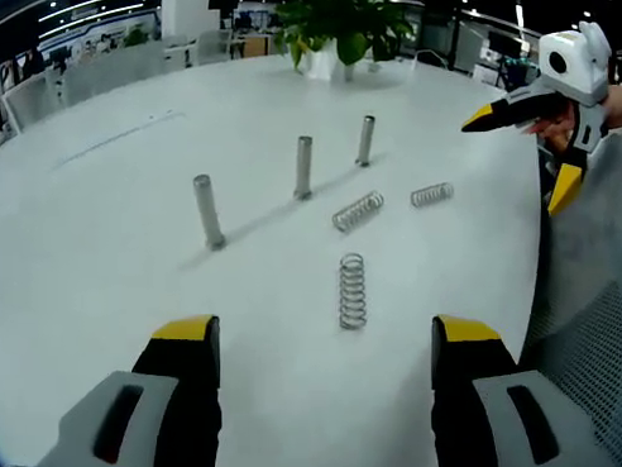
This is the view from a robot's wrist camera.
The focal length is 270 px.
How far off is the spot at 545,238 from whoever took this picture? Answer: 21.4 centimeters
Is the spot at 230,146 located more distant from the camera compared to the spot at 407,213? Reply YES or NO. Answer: YES
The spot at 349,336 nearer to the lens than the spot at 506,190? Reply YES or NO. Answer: YES
